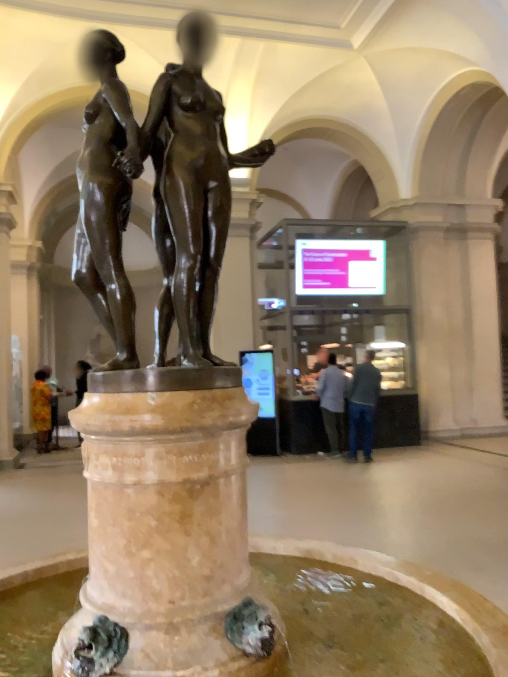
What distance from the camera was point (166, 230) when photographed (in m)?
1.56

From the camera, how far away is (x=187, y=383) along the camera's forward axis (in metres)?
1.46

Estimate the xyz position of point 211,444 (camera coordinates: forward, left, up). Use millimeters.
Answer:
(1463, 112, -277)

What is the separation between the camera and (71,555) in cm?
229

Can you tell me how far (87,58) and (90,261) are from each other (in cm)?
59

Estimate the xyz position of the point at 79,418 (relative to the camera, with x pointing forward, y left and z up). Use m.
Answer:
(1.45, 0.45, -0.21)

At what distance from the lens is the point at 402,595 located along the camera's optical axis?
199 centimetres

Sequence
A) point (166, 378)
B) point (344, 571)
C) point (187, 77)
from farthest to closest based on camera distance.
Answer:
point (344, 571)
point (187, 77)
point (166, 378)

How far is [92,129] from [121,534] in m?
1.08

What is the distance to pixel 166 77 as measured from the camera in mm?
1566

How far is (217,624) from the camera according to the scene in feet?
4.71

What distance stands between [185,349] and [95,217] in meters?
0.43

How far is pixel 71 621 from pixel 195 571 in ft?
1.12

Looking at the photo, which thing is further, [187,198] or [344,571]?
[344,571]

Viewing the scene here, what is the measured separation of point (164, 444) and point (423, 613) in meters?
1.08

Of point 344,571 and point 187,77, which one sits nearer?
point 187,77

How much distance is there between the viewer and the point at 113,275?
60.9 inches

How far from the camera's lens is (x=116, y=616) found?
55.9 inches

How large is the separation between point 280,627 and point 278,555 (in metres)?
0.86

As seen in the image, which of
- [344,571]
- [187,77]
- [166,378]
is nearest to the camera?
[166,378]

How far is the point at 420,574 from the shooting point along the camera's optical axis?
2023mm

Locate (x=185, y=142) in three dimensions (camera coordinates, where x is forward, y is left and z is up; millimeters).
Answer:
(1518, 186, 517)
